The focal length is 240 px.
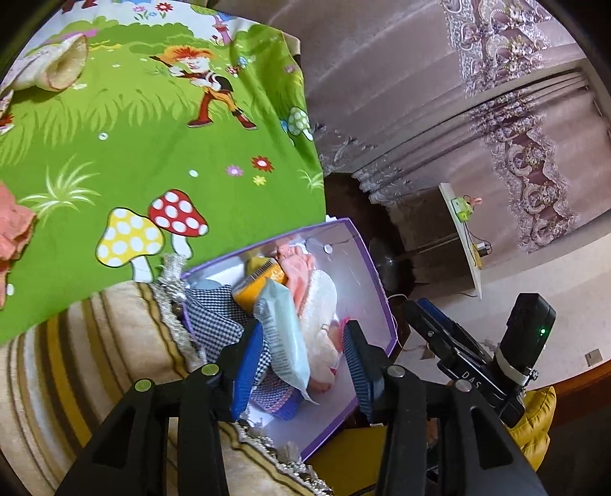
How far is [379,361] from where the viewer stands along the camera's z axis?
84 mm

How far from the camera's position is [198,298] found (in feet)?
0.864

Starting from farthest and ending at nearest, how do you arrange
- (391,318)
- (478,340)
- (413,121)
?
(478,340) > (413,121) > (391,318)

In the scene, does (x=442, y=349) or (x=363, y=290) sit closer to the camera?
(x=442, y=349)

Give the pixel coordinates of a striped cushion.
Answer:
(76, 363)

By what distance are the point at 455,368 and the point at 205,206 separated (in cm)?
27.4

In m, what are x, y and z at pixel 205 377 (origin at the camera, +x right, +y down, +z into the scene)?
(-0.034, 0.040, 0.071)

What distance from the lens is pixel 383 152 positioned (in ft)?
4.732

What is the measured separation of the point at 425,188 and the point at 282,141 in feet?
5.222

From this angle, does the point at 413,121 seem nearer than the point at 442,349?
No

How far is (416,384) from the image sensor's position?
6.7 centimetres

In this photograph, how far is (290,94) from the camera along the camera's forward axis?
0.331 meters

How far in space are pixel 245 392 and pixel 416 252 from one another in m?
1.644

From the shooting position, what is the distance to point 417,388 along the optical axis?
6.5 centimetres

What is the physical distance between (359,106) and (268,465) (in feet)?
3.280

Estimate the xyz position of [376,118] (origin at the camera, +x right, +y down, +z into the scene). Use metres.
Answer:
(0.324, -0.624, 0.833)

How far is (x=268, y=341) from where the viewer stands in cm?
23.2

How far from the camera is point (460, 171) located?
1321 mm
